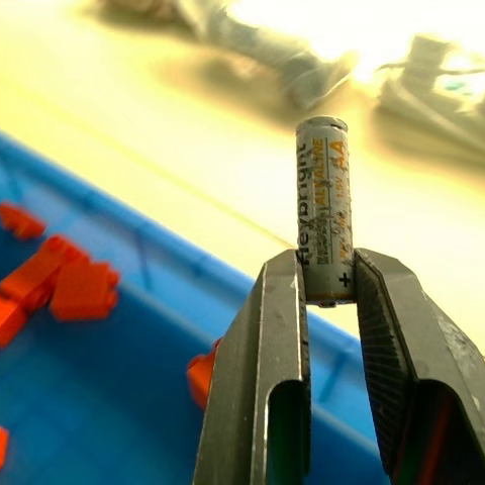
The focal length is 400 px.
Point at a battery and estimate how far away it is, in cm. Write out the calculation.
Location: (323, 207)
Edges: (298, 211), (351, 210)
Span in the image = √((351 − 298)² + (211 − 210)²) = 53 px
Physical span ≈ 1.3 cm
Depth = focal length × physical span ÷ span in the image = 400 × 1.3 ÷ 53 = 9.8 cm
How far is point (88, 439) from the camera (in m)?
0.180
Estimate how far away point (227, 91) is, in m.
0.409
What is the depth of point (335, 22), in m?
0.375
